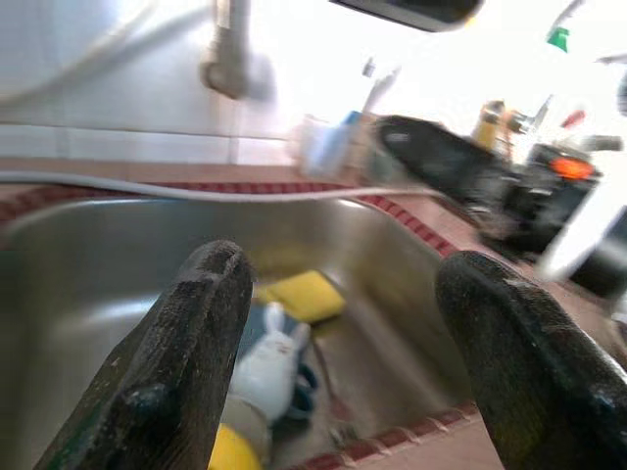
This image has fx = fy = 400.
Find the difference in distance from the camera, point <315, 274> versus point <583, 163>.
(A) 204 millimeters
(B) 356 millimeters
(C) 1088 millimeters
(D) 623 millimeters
(B) 356 millimeters
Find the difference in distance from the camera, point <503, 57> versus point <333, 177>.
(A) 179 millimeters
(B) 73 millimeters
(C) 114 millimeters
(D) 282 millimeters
(C) 114 millimeters
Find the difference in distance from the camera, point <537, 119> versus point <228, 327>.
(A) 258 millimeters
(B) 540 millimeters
(B) 540 millimeters
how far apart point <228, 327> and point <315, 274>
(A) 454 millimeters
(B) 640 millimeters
(A) 454 millimeters
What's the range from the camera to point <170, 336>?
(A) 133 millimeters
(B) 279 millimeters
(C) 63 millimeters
(C) 63 millimeters
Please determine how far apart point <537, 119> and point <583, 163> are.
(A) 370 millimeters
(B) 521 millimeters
(B) 521 millimeters
